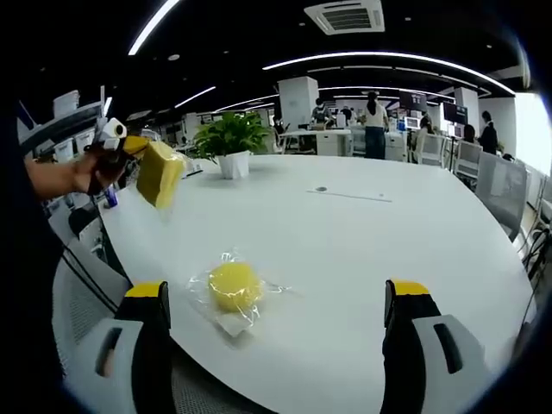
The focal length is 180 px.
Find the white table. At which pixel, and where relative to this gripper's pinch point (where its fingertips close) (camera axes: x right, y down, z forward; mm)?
(387, 250), offset (211, 39, 181)

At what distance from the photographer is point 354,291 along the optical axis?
0.244 meters

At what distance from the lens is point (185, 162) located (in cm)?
23.7

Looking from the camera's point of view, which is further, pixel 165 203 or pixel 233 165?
pixel 233 165

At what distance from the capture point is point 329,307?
22.7 centimetres

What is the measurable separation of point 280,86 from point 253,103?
1.154 m

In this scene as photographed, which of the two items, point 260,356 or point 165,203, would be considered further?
point 165,203

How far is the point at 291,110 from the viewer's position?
17.366ft

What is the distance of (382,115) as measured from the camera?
2122 mm

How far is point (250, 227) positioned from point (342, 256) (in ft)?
0.787

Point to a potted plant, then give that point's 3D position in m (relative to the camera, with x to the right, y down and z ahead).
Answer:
(229, 142), at (-0.213, -0.274, 0.765)

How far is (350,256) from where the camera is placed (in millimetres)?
317

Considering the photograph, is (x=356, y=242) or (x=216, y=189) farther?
(x=216, y=189)

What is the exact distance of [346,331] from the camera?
185 millimetres

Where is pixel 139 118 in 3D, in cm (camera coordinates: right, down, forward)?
(-463.6, -286.7, 428.6)

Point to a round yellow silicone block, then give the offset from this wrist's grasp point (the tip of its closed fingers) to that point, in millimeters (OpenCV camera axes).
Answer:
(234,285), offset (-74, 64, 113)

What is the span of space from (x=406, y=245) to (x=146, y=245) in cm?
66.2

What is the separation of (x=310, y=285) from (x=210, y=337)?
0.582 ft

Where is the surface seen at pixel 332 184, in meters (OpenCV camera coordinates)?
(0.209, -0.075, 0.664)

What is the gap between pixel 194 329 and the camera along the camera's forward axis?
0.203 meters
